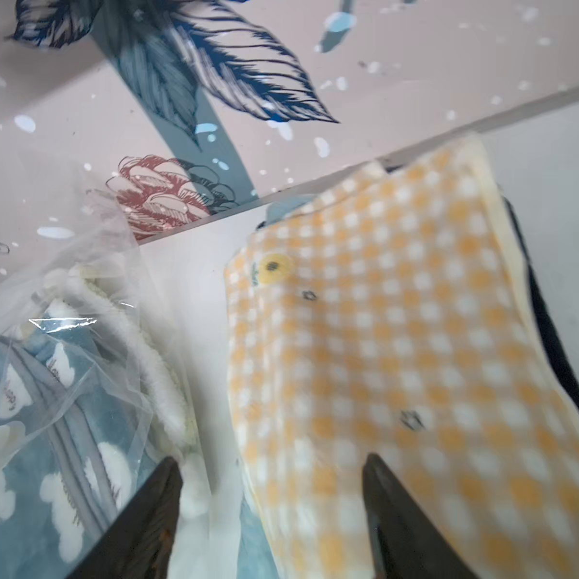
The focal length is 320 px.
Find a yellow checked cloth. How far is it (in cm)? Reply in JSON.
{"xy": [377, 325], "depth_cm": 24.5}
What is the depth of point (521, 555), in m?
0.145
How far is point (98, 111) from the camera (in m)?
0.415
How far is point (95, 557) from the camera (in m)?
0.061
